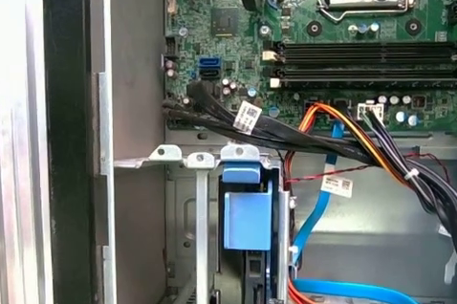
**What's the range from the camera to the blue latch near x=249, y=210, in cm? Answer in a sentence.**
Along the camera's viewing axis, the blue latch near x=249, y=210 is 17.2 centimetres out.

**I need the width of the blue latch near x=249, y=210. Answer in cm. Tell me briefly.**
The blue latch near x=249, y=210 is approximately 2.2 centimetres in width.

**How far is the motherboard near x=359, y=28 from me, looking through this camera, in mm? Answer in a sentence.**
Measured from the camera, the motherboard near x=359, y=28 is 287 millimetres away.

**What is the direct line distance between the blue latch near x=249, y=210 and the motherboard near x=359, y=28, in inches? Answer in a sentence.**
A string stretched from the blue latch near x=249, y=210 to the motherboard near x=359, y=28 would measure 7.6 inches.

